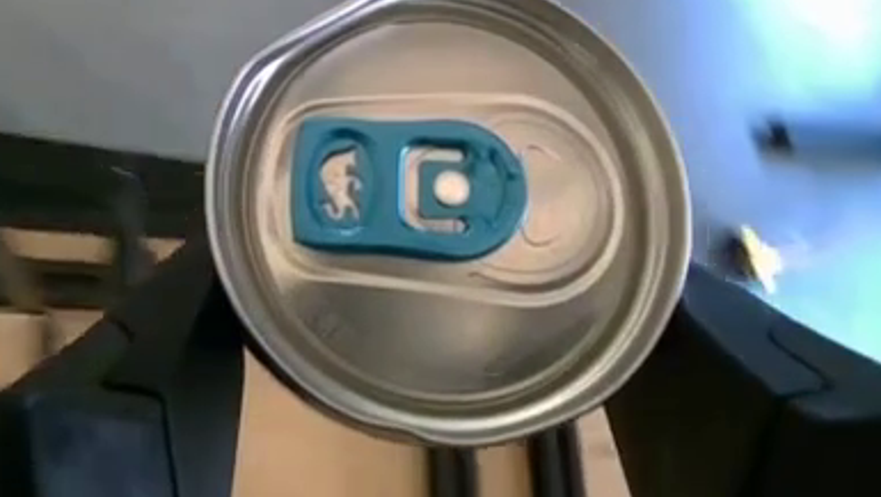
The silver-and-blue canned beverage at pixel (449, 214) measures 5 cm across.
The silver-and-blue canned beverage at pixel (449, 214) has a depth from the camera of 8 cm.
